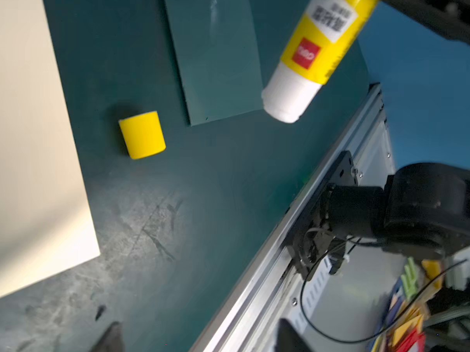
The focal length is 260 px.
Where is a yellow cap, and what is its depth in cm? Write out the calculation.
Position in the image: (141, 128)
Endpoints: (137, 115), (149, 155)
Size in pixels = sqrt((149 - 137)**2 + (155 - 115)**2) = 42 px
Real size ~ 2.5 cm
Distance from the camera = focal length * real size / size in pixels = 260 * 2.5 / 42 = 15.5 cm
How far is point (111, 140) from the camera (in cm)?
17.2
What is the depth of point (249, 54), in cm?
25.5
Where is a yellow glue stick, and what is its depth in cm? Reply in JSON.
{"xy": [343, 3], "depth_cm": 10.4}
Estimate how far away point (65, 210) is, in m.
0.154
